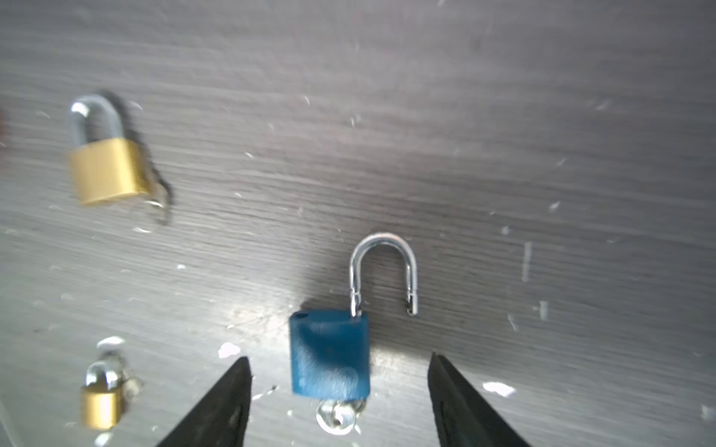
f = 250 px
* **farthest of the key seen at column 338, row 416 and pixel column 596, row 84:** the key seen at column 338, row 416
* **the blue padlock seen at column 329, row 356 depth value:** 11 centimeters
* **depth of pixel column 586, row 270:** 11 centimeters
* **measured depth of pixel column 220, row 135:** 13 centimeters
